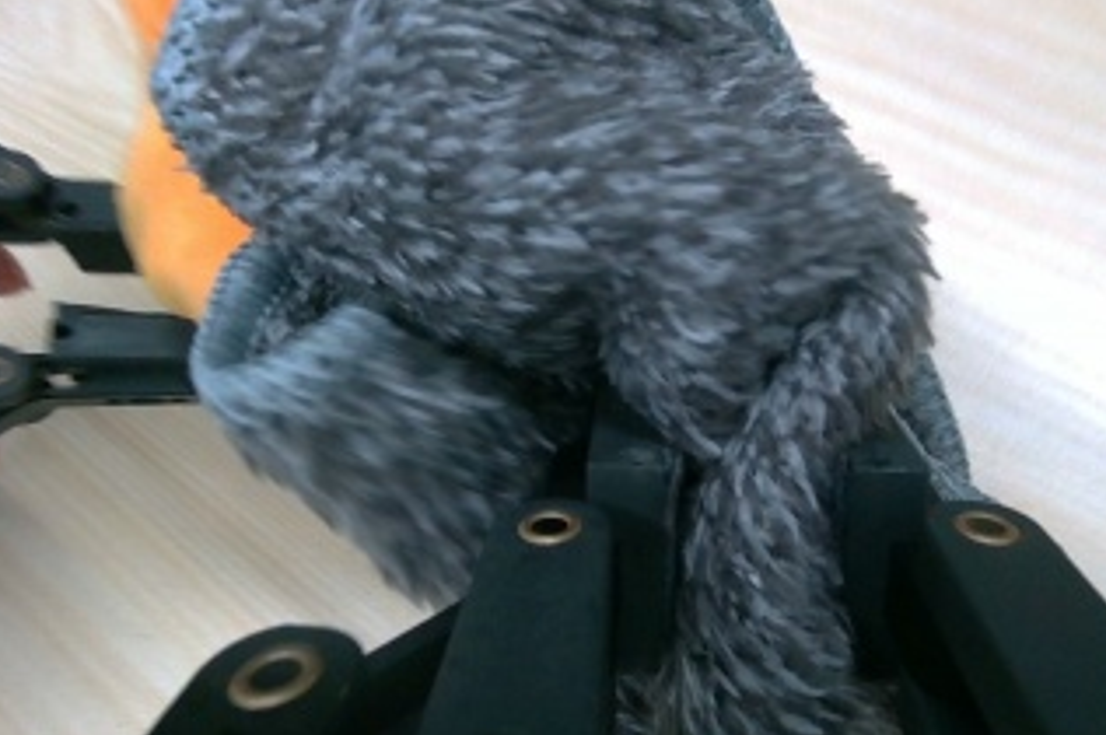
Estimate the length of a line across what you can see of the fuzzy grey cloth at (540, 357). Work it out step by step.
True span ≈ 8.6 cm
Edges: (194, 357), (925, 357)
Apparent span = 925 - 194 = 731 px
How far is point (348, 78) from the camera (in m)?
0.078
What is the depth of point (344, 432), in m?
0.085
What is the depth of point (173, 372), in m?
0.170
